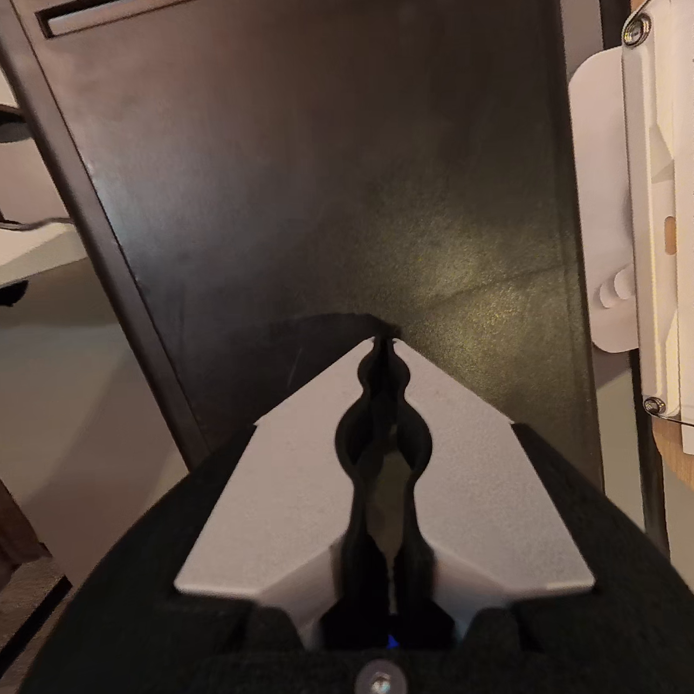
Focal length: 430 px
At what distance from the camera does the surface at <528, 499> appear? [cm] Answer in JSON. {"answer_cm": 7.2}
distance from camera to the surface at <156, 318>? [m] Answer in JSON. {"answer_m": 0.154}
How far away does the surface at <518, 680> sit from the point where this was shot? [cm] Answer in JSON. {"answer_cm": 4.5}
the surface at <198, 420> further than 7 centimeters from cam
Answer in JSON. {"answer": true}
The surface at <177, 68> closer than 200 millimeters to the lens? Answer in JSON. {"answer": true}
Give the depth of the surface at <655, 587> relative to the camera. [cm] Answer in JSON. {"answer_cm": 5.6}
